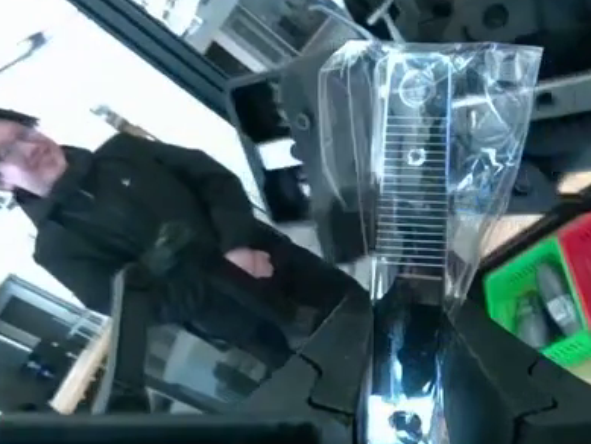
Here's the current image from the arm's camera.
Out of the surface at (562, 402) and the packet at (406, 315), which one is the farther away?
It would be the packet at (406, 315).
0.069 m: is the surface at (509, 6) farther than that from the camera?
Yes
Which has the lower depth value, the surface at (502, 421) or the surface at (445, 160)?
The surface at (502, 421).
Let me know the depth of the surface at (178, 128).
4.176 m from the camera.
Is the distance from the camera to the surface at (186, 428) smaller than the distance from the camera to the surface at (335, 157)?
Yes
